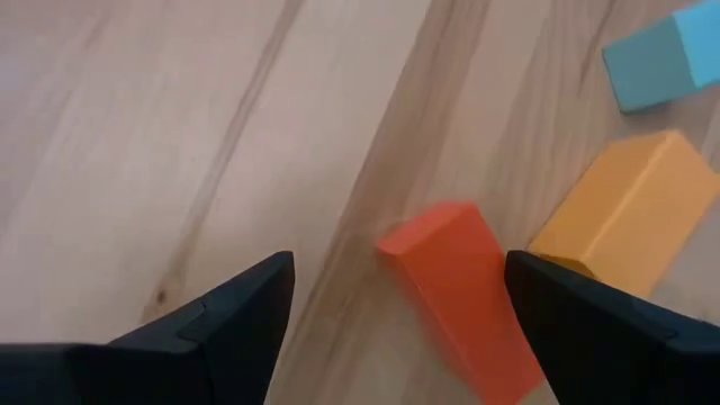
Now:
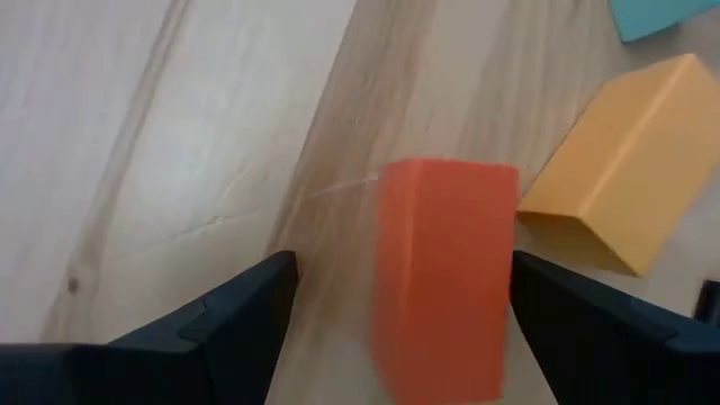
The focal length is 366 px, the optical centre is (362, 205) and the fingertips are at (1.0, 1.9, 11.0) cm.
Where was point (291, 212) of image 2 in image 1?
[340, 245]
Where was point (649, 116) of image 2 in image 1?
[640, 180]
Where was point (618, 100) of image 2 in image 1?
[616, 162]
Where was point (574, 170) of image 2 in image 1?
[578, 220]
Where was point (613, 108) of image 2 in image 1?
[612, 168]
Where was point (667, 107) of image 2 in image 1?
[654, 173]
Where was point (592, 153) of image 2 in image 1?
[594, 207]
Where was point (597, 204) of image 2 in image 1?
[597, 251]
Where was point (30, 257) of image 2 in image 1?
[128, 273]
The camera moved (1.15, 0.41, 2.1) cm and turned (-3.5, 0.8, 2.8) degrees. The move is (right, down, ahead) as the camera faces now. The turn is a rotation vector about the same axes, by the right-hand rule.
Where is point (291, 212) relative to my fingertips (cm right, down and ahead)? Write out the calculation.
In image 1: (340, 245)
Lens distortion: small
Without the rotation = (340, 245) rotated by (3.5, -0.8, -2.8) degrees = (336, 224)
Shift in x = 336 - 291 = 45 px
Pixels from centre = 336 - 362 = -26 px
Depth = (focal length * move right - pixels from centre * move ahead) / shift = (366 * 1.15 - (-26) * 2.1) / 45 = (420.9 - (-54.6)) / 45 = 475.5 / 45 = 10.6 cm
Right of the camera = (x - centre x) * depth / focal length = (291 - 362) * 10.6 / 366 = -2.1 cm
Down from the camera = (y - centre y) * depth / focal length = (212 - 205) * 10.6 / 366 = 0.2 cm
From the fingertips = (right, down, depth) - fingertips = (-2.1, 0.2, 10.6) - (1.0, 1.9, 11.0) = (-3.1, -1.7, -0.4) cm
Would closing now pinch that exact spot? maybe
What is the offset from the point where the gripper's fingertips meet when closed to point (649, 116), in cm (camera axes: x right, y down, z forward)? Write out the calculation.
In image 1: (640, 180)
Lens distortion: small
Without the rotation = (640, 180) rotated by (3.5, -0.8, -2.8) degrees = (632, 144)
Shift in y = 144 - 116 = 28 px
Pixels from centre = 144 - 205 = -61 px
Depth = (focal length * move down - pixels from centre * move ahead) / shift = (366 * 0.41 - (-61) * 2.1) / 28 = (150.06 - (-128.1)) / 28 = 278.16 / 28 = 9.9 cm
Right of the camera = (x - centre x) * depth / focal length = (649 - 362) * 9.9 / 366 = 7.8 cm
Down from the camera = (y - centre y) * depth / focal length = (116 - 205) * 9.9 / 366 = -2.4 cm
From the fingertips = (right, down, depth) - fingertips = (7.8, -2.4, 9.9) - (1.0, 1.9, 11.0) = (6.8, -4.3, -1.1) cm
Would closing now pinch that exact spot? no
